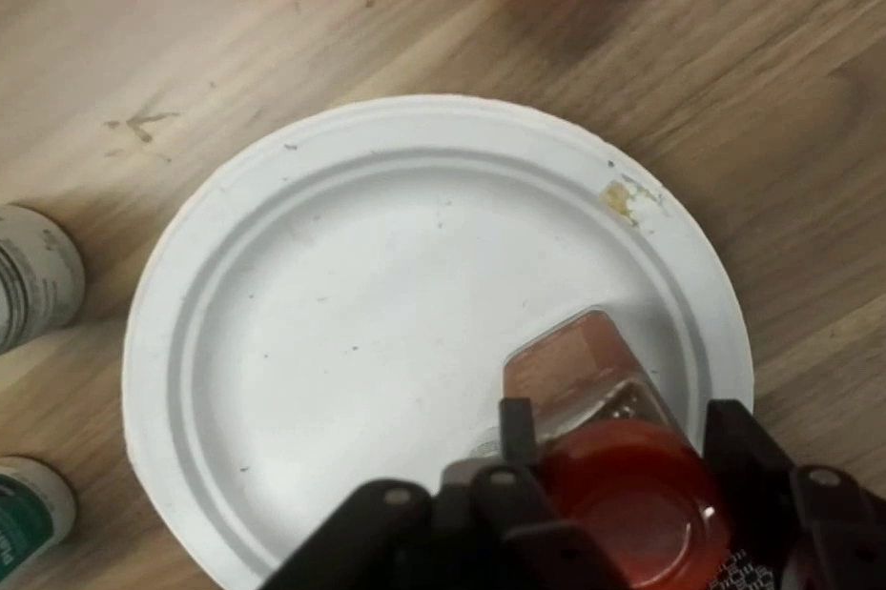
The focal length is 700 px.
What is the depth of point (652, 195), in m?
0.217
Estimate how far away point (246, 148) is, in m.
0.235
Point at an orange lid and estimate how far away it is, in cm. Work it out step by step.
Pixel: (629, 484)
Edge pixels: (576, 429), (718, 573)
Apparent size = √((718 − 576)² + (573 − 429)²) = 202 px
Real size ≈ 4.3 cm
Distance from the camera = focal length × real size / apparent size = 700 × 4.3 / 202 = 14.9 cm
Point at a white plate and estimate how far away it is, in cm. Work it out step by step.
Pixel: (426, 222)
Edge pixels: (124, 409), (690, 218)
Apparent size = √((690 − 124)² + (409 − 218)²) = 597 px
Real size ≈ 20.2 cm
Distance from the camera = focal length × real size / apparent size = 700 × 20.2 / 597 = 23.7 cm
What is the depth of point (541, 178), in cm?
22.2
